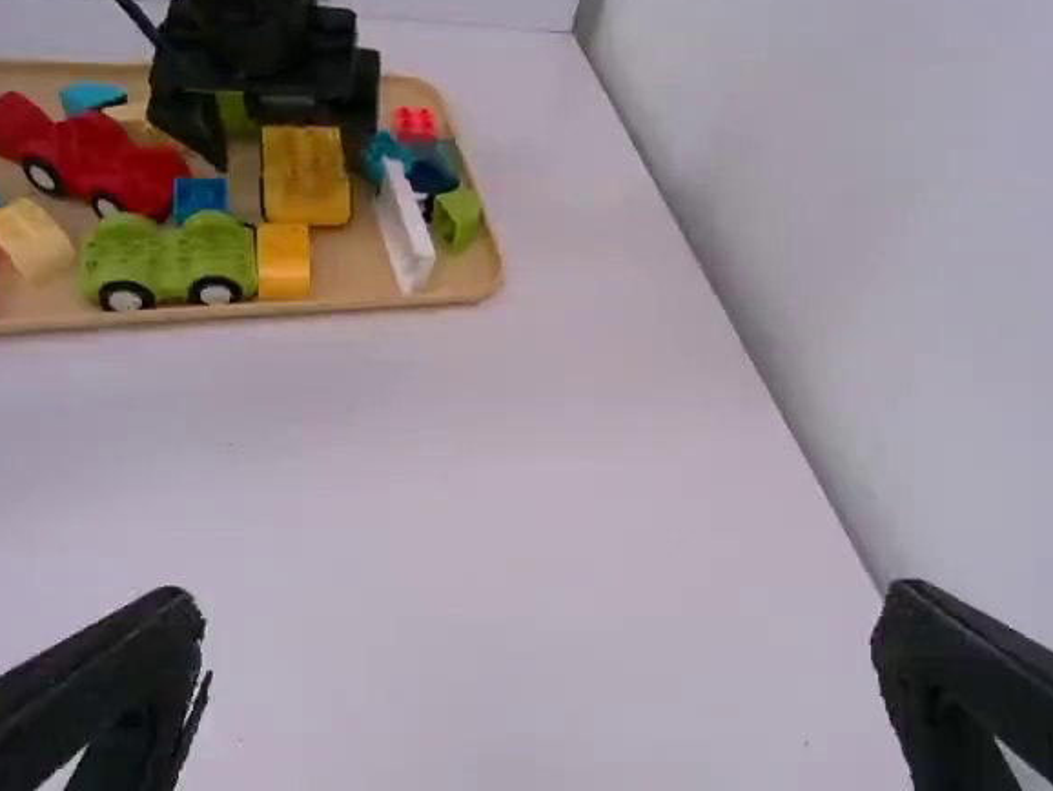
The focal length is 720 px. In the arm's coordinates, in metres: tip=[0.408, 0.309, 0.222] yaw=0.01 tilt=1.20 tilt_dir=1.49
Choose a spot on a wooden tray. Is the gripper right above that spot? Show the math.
Wooden tray: at (350, 267)
Going straight down, the gripper lands: below the picture
Offset right in the picture: about -0.076 m
Offset up in the picture: about 0.334 m
Picture right, in the arm's axes = (cos(yaw), sin(yaw)) = (cos(0.01), sin(0.01)) = (1.000, 0.010)
Picture up, in the arm's axes = (-sin(yaw), cos(yaw)) = (-0.010, 1.000)
Move = offset right * picture right + offset up * picture up = -0.076 * (1.000, 0.010) + 0.334 * (-0.010, 1.000) = (-0.079, 0.333) m
Target = tip + move = (0.408, 0.309) + (-0.079, 0.333) = (0.329, 0.642) m
Length of the move = sqrt((-0.079)^2 + 0.333^2) = 0.342 m
Lined up (within 0.02 m)? 0.342 >= 0.02, so no
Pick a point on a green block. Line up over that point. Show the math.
Green block: at (456, 221)
Going straight down, the gripper lands: below the picture
Offset right in the picture: about -0.009 m
Offset up in the picture: about 0.365 m
Picture right, in the arm's axes = (cos(yaw), sin(yaw)) = (cos(0.01), sin(0.01)) = (1.000, 0.010)
Picture up, in the arm's axes = (-sin(yaw), cos(yaw)) = (-0.010, 1.000)
Move = offset right * picture right + offset up * picture up = -0.009 * (1.000, 0.010) + 0.365 * (-0.010, 1.000) = (-0.013, 0.365) m
Target = tip + move = (0.408, 0.309) + (-0.013, 0.365) = (0.395, 0.674) m
Length of the move = sqrt((-0.013)^2 + 0.365^2) = 0.365 m
Lined up before the move (within 0.02 m)? 0.365 >= 0.02, so no
